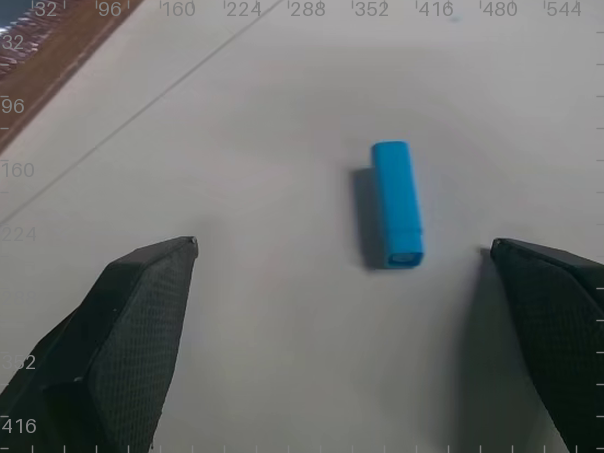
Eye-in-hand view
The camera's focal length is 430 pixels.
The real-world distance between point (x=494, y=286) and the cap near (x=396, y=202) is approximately 2.9 cm.
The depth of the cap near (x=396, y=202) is 10.0 cm.
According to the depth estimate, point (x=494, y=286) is 9.8 cm from the camera.
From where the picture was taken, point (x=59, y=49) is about 15.1 cm away.
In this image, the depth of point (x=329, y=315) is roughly 9.7 cm.
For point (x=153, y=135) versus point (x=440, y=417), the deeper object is point (x=153, y=135).
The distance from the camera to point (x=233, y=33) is 15.5 cm.
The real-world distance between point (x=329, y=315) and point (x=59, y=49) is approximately 13.5 cm.
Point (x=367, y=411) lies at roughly 8.6 cm from the camera.
